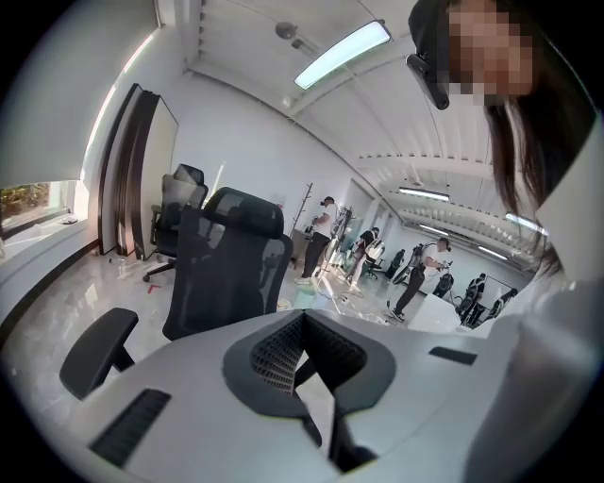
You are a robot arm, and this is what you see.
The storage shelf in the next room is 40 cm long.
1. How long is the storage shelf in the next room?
40 cm.
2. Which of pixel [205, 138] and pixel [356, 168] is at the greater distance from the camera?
Pixel [356, 168]
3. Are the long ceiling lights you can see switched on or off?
Switched on.
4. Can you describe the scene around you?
I'm over a white table in a bright room with white walls, a shiny floor and long ceiling lights. There are black office chairs nearby, and several people in caps are standing further back. Someone with long dark hair is close to me on the right, and part of a window shows on the left.
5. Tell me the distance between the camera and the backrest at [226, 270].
0.51 m
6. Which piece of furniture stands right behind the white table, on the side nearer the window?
A black mesh office chair.
